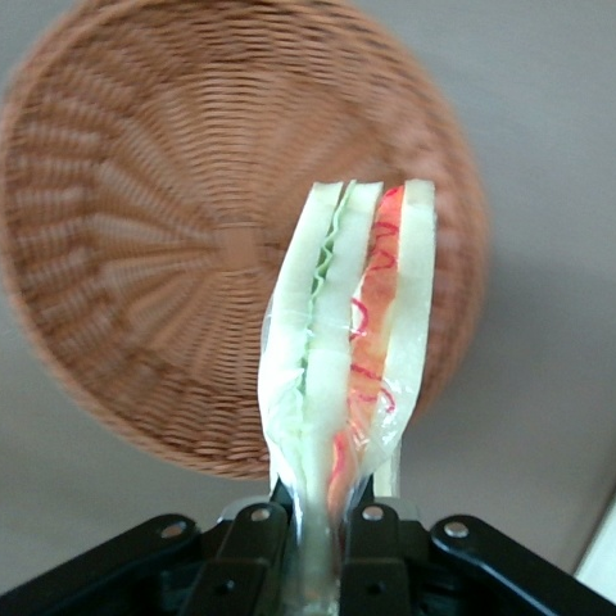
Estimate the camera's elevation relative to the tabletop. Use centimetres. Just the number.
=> 32.5
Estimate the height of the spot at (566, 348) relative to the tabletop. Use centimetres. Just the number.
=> 0.0
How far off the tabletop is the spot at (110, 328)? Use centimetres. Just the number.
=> 2.0
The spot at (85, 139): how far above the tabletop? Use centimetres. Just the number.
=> 2.5
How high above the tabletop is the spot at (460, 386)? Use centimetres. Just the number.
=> 0.0
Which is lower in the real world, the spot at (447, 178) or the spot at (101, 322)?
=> spot at (101, 322)
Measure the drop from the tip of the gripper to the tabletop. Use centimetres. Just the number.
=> 18.5
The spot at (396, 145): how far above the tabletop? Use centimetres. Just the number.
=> 2.1
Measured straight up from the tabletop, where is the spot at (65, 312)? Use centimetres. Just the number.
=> 3.6
